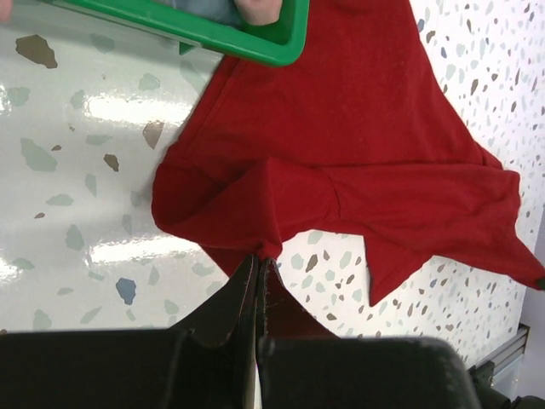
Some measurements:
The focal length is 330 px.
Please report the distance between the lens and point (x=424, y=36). About 0.372 meters.
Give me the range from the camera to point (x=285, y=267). About 0.320 meters.
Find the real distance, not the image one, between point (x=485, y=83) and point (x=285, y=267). About 0.404 meters.
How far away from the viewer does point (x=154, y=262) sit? About 0.245 meters.
